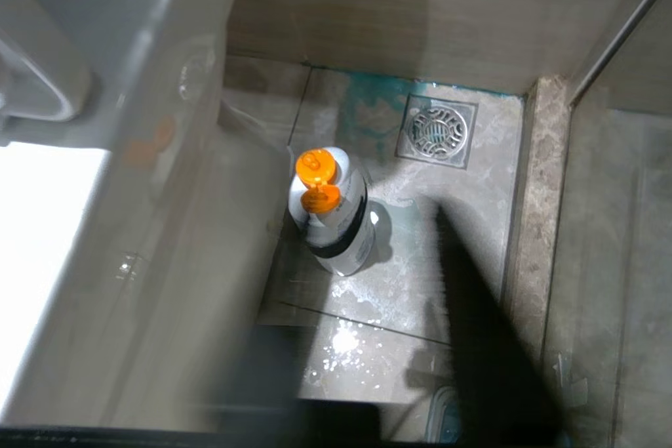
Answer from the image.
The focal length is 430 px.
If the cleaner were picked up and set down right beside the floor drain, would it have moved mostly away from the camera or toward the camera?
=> away from the camera
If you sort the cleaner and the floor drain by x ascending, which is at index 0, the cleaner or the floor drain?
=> the cleaner
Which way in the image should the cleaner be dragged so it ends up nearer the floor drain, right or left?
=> right
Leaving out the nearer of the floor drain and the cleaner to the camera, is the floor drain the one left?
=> yes
